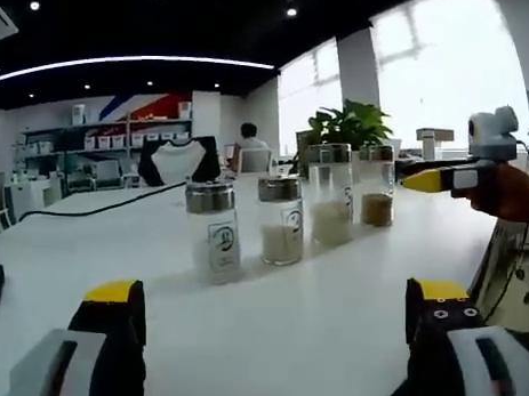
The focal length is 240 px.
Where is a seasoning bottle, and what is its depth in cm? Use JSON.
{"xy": [278, 193], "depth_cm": 23.0}
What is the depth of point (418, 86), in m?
2.102
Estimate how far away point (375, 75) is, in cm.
253.8
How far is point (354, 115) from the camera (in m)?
1.010
